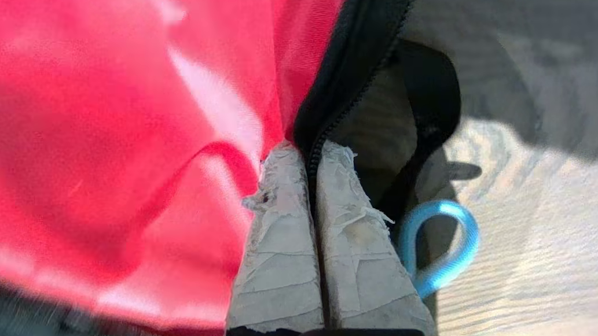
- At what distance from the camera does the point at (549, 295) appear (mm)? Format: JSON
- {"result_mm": 297}
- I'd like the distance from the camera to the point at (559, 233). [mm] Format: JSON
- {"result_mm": 266}
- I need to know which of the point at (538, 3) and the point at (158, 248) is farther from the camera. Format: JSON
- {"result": "point at (158, 248)"}
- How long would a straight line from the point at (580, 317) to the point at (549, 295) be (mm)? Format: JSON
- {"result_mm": 33}
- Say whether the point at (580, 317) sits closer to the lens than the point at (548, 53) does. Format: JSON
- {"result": false}
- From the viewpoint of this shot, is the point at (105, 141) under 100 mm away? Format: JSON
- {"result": false}
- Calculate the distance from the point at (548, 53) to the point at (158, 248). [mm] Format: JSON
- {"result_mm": 264}
